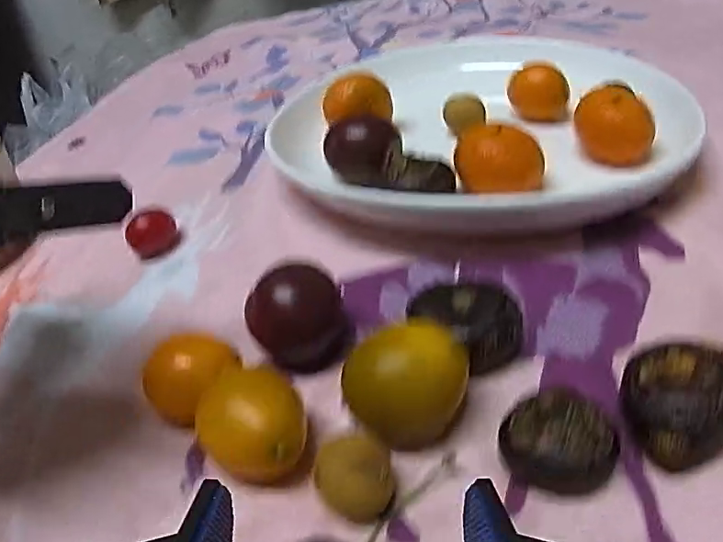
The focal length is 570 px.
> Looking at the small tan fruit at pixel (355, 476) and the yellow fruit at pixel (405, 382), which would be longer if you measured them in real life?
yellow fruit
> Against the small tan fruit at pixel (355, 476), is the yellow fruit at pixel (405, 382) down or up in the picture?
up
